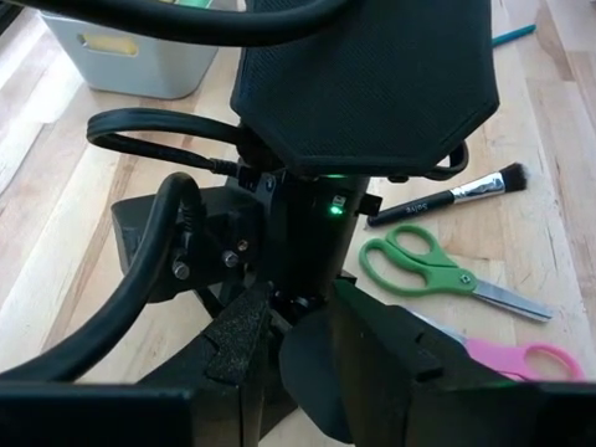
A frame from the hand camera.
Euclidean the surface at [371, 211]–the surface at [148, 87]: 283 mm
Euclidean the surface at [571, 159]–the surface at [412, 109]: 313 mm
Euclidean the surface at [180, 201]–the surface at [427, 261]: 202 mm
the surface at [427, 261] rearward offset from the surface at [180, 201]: 151 mm
